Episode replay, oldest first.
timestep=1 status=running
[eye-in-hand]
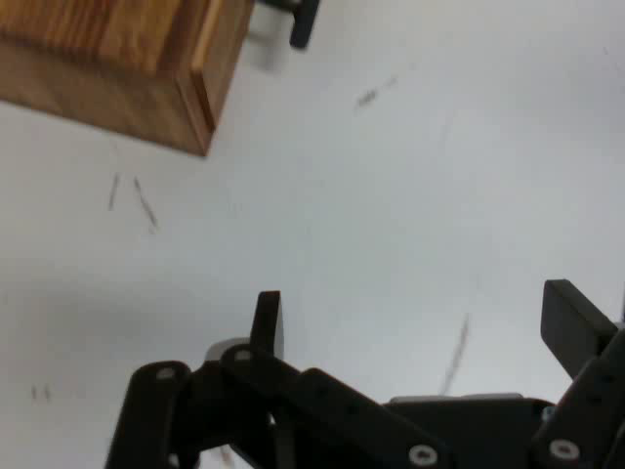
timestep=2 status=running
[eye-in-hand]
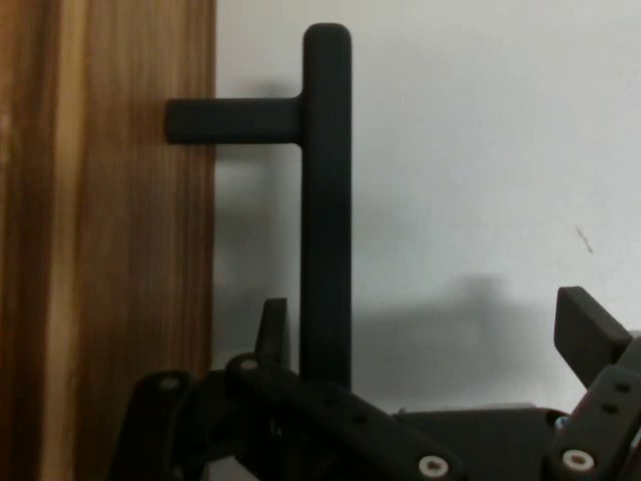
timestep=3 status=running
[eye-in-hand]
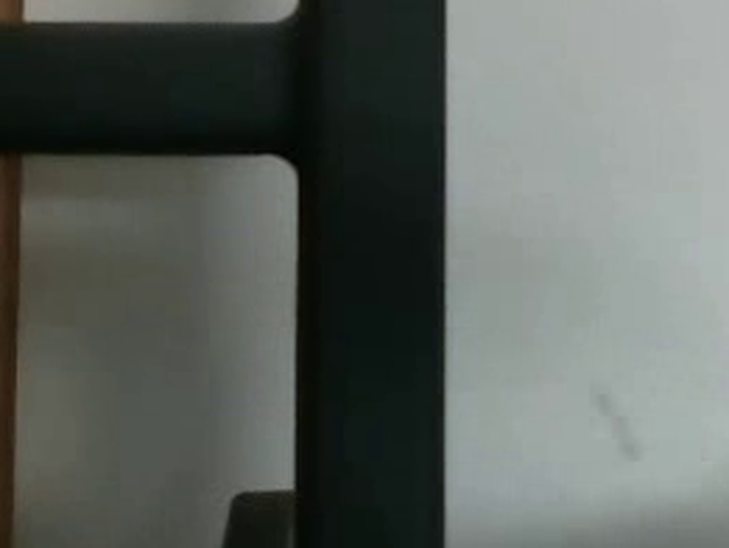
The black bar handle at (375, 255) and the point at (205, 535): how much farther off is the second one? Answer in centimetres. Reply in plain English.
Roughly 8 cm farther from the camera.
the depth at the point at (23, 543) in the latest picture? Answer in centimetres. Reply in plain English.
Close to 22 cm.
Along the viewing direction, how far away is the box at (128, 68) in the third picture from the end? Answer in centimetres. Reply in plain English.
Somewhere near 35 cm.
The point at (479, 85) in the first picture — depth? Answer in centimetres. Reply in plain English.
49 cm from the camera.
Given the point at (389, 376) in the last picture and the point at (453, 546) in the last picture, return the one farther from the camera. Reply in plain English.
Farther: the point at (453, 546) in the last picture
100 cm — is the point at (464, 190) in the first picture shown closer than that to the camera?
yes
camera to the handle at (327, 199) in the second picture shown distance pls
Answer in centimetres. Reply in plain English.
Approximately 17 cm.
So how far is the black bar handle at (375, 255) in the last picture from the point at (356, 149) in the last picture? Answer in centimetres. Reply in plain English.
approx 1 cm
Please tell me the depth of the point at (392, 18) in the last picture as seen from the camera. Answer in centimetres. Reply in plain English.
I'd estimate 14 cm.
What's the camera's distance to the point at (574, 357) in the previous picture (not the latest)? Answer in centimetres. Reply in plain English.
Maybe 17 cm.
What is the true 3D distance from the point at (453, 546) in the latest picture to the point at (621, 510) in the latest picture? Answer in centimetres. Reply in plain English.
It comes to 2 cm.
